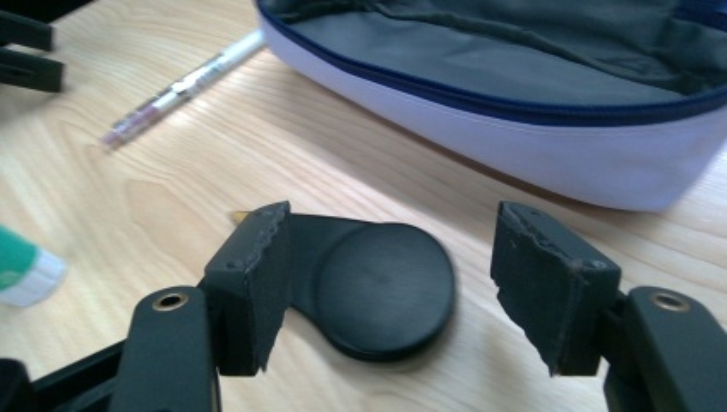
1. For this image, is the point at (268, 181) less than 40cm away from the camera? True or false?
true
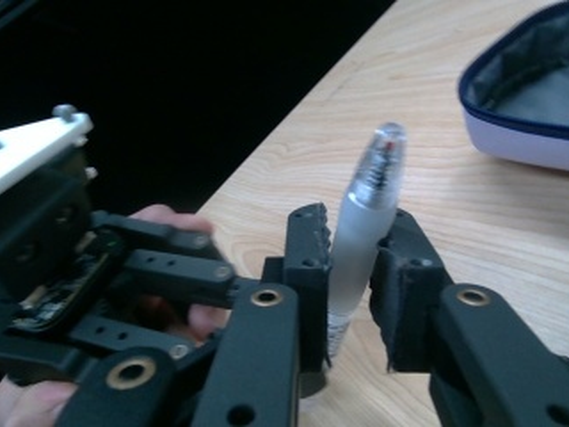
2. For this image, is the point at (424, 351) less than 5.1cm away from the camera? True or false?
false
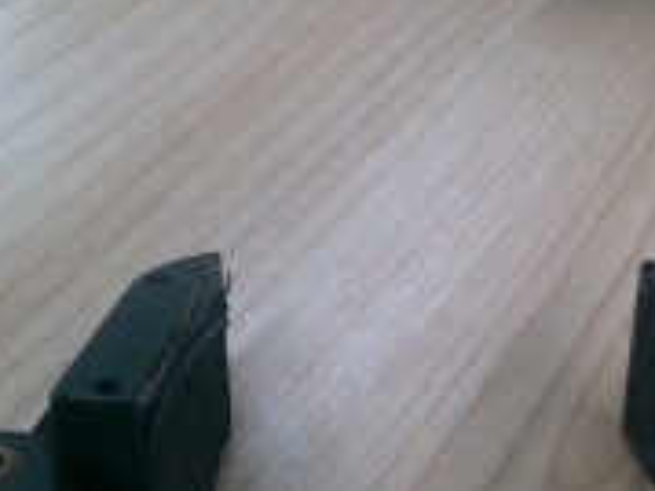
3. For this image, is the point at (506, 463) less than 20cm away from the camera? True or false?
true
